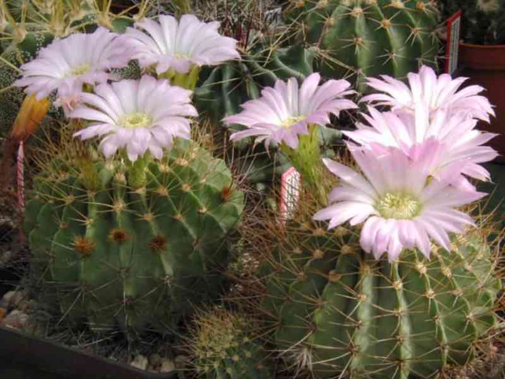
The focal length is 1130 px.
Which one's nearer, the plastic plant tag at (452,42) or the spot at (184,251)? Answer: the spot at (184,251)
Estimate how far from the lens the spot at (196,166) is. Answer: 63.2cm
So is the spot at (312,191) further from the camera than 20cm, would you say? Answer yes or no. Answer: yes
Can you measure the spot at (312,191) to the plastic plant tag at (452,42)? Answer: 28.2cm
